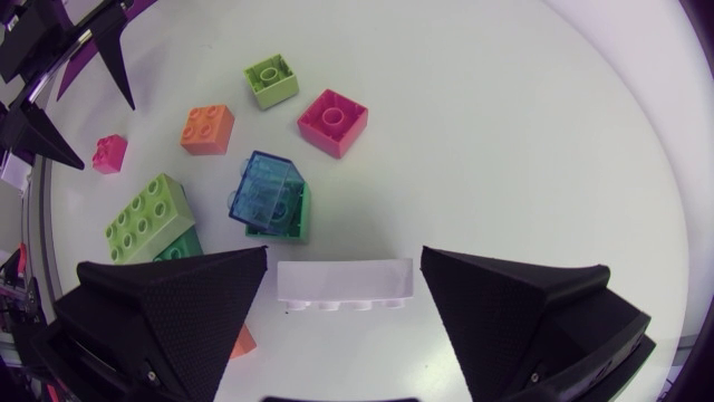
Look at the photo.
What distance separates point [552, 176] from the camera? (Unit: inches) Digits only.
6.2
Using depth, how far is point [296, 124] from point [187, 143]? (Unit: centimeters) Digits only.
7.9
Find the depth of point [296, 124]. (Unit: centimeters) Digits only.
17.2
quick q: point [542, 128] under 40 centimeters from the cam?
yes
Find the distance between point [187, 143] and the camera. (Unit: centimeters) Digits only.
14.9
